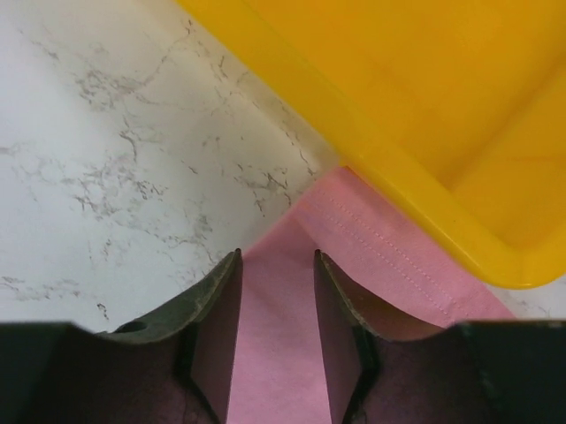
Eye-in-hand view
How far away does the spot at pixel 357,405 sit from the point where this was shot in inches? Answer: About 2.7 in.
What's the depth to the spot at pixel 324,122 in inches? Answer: About 3.6 in.
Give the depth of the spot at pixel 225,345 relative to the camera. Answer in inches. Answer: About 4.0 in.
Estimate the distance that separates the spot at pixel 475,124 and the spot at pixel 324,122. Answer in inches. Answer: About 3.7 in.
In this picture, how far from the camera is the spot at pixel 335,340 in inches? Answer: About 3.6 in.
